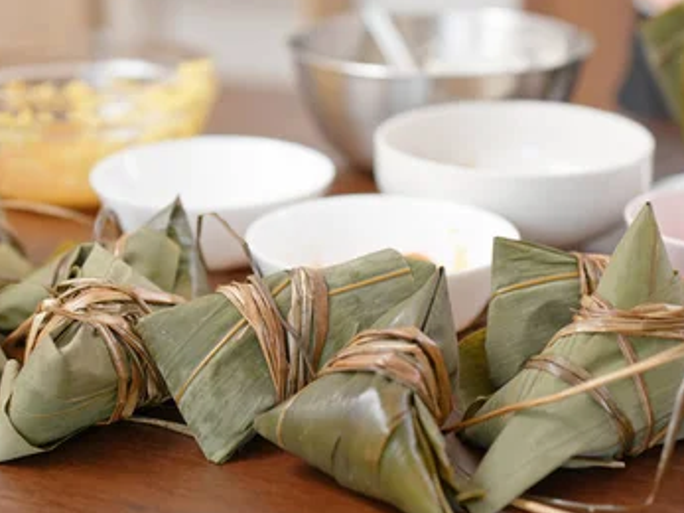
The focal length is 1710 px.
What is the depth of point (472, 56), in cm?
129.9
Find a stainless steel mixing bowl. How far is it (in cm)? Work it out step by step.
Pixel: (440, 68)
Edges: (302, 87), (594, 44)
Size in pixels = √((594 − 302)² + (87 − 44)²) = 295 px
Actual size ≈ 20.6 cm
Depth = focal length × actual size ÷ size in pixels = 1710 × 20.6 ÷ 295 = 119.4 cm
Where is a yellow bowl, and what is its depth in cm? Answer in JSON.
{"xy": [66, 111], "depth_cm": 118.5}
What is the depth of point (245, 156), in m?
1.134
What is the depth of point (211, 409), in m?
0.818
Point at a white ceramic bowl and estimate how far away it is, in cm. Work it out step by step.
Pixel: (521, 162)
Edges: (375, 146), (651, 178)
Size in pixels = √((651 − 375)² + (178 − 146)²) = 278 px
Actual size ≈ 17.8 cm
Depth = focal length × actual size ÷ size in pixels = 1710 × 17.8 ÷ 278 = 109.5 cm
